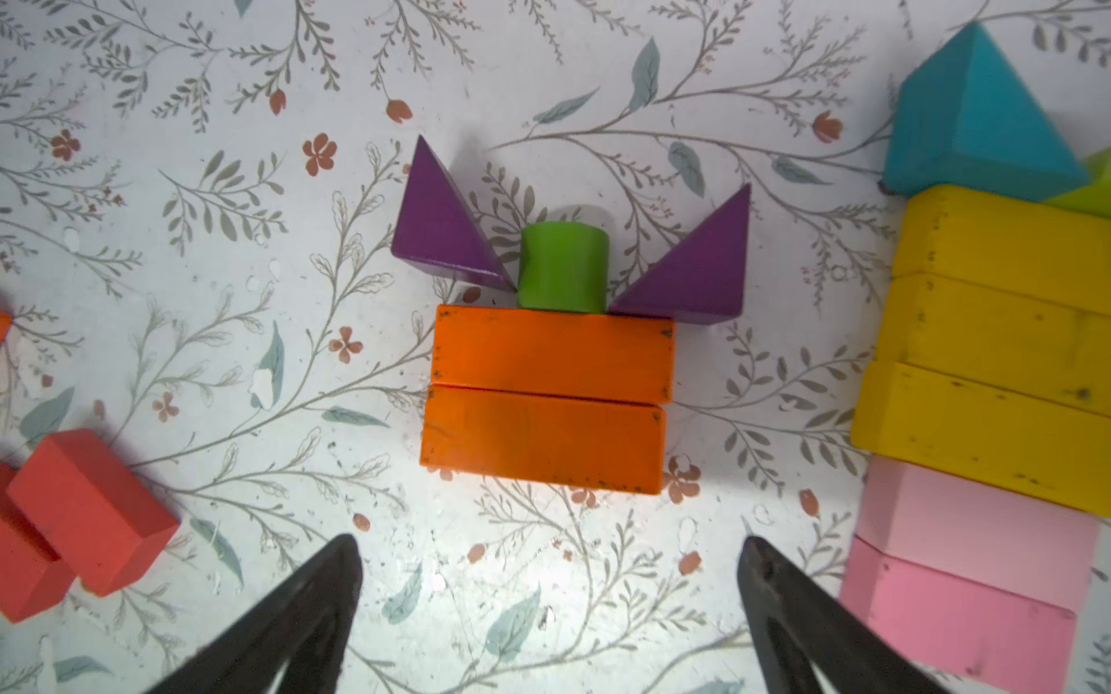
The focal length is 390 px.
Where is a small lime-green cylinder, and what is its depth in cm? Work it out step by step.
Position in the image: (562, 268)
Edge pixels: (519, 264), (607, 269)
Size in the image = sqrt((607 - 519)^2 + (269 - 264)^2) = 88 px
Actual size: about 3.3 cm
Distance from the camera = focal length * actual size / size in the image = 390 * 3.3 / 88 = 14.6 cm
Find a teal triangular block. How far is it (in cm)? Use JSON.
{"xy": [973, 120], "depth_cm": 12.0}
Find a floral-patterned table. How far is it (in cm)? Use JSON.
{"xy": [181, 252], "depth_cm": 17.5}
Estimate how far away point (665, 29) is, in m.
0.160
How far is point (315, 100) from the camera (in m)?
0.173
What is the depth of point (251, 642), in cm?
6.4
